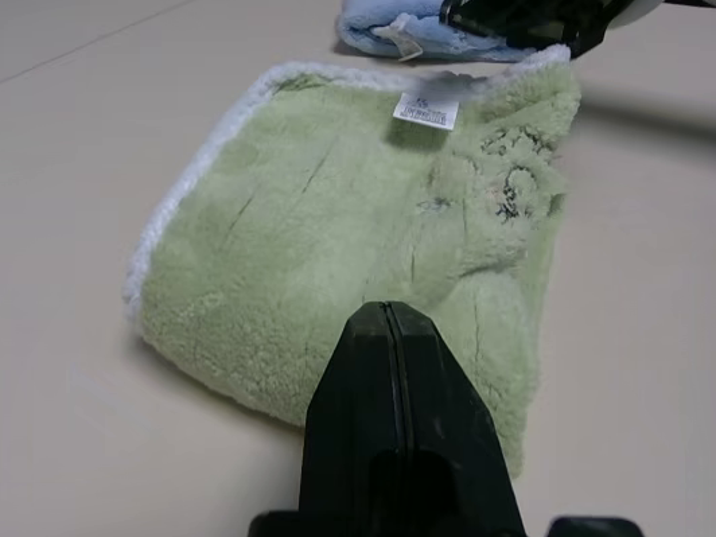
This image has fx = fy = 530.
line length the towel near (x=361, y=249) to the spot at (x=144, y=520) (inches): 4
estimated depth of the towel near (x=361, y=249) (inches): 7
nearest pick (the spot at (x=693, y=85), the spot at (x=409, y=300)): spot at (x=409, y=300)
